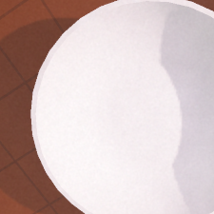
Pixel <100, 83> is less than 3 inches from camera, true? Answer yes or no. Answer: no
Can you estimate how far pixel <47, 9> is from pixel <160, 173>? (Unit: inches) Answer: Between pixel <160, 173> and pixel <47, 9>, the distance is 5.6 inches.
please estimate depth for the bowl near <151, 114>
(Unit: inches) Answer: The bowl near <151, 114> sits 6.9 inches from the camera.
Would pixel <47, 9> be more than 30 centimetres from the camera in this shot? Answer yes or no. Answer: no
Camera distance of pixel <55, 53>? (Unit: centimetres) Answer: From the viewpoint of this photo, pixel <55, 53> is 15.1 centimetres away.
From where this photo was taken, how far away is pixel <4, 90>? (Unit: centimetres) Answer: Seen from the camera, pixel <4, 90> lies at a depth of 19.4 centimetres.
